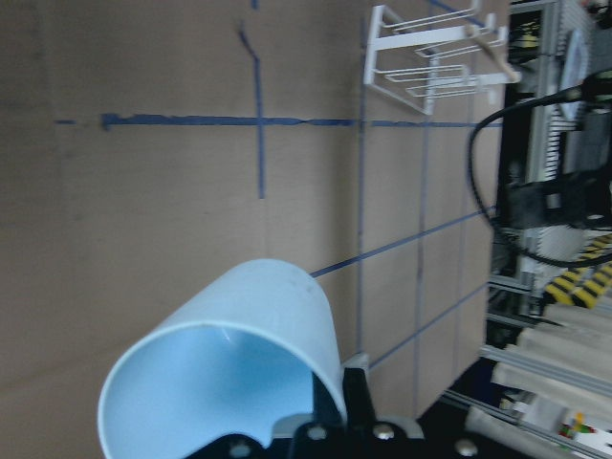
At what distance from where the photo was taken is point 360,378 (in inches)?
5.78

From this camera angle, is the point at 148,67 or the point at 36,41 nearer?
the point at 36,41

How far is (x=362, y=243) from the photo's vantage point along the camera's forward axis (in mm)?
726

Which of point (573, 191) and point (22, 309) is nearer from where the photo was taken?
point (573, 191)

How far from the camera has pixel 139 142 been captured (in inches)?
17.28

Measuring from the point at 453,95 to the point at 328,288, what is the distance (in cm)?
46.0

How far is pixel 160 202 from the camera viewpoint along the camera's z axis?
464 millimetres

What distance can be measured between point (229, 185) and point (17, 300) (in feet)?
0.786

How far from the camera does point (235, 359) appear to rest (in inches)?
8.16

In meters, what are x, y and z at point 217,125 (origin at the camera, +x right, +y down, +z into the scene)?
(-0.104, -0.117, 0.498)

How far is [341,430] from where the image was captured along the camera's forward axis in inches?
4.51

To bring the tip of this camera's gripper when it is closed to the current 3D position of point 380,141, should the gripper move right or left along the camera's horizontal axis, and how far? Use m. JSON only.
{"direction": "right", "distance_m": 0.102}

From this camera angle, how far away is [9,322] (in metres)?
0.382

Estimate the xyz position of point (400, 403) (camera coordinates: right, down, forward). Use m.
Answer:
(0.183, 0.354, 0.898)

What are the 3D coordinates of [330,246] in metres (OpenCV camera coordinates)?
(0.031, 0.026, 0.669)

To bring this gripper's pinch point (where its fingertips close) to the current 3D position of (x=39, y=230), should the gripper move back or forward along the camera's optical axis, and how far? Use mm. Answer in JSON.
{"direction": "forward", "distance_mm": 228}

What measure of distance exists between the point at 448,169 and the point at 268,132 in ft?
1.572

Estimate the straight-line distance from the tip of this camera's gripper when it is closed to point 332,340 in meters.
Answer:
0.018

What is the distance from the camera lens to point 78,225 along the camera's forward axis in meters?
0.410

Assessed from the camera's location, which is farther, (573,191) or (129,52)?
(129,52)

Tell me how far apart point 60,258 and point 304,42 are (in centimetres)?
38.6

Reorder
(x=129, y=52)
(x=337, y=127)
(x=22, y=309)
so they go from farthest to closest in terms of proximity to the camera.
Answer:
(x=337, y=127) > (x=129, y=52) > (x=22, y=309)

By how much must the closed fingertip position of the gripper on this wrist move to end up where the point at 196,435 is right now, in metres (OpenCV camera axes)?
(-0.056, 0.021, 0.010)

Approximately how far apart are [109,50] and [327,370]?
1.278 feet

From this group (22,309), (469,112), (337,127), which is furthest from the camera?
(469,112)

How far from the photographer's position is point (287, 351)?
21.1cm

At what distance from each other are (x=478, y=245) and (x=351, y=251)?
0.476m
